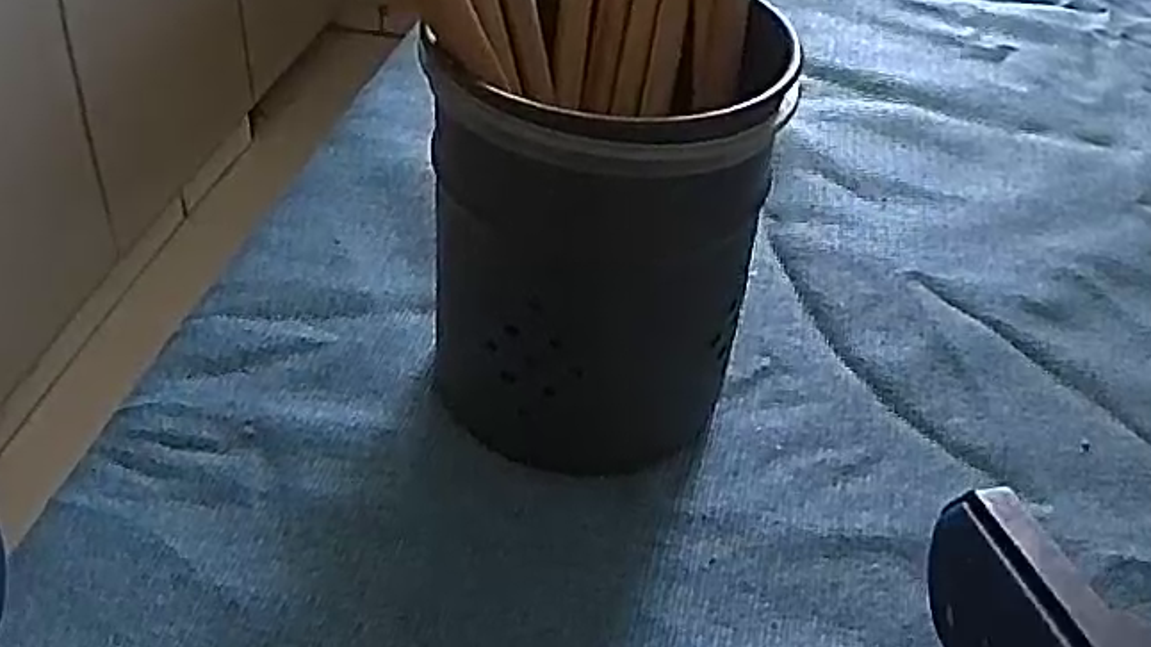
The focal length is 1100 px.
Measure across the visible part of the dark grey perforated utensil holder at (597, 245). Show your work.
Physical size: about 7.0 cm
Opposite edges: (435, 245), (757, 232)
Size in pixels = sqrt((757 - 435)^2 + (245 - 232)^2) = 322 px
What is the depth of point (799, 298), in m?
0.310
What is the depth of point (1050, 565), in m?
0.087
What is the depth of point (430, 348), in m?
0.291
